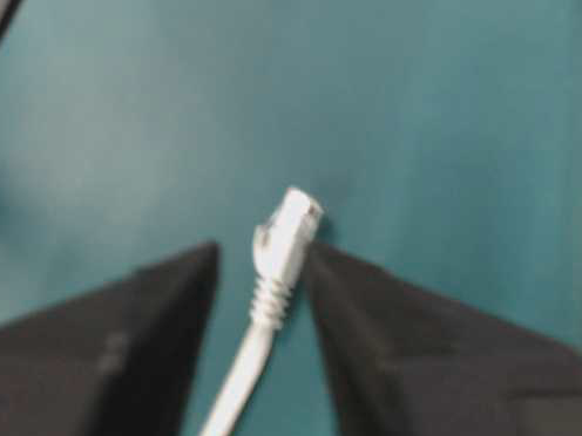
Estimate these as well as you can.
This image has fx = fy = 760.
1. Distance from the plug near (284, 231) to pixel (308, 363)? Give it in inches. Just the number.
1.5
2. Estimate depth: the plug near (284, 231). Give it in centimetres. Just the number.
21.2
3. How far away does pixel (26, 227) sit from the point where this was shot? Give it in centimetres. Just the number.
23.6
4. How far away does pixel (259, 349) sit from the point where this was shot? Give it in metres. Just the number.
0.214
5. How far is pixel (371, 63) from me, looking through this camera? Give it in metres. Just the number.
0.244
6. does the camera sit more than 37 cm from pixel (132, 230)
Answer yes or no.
No.
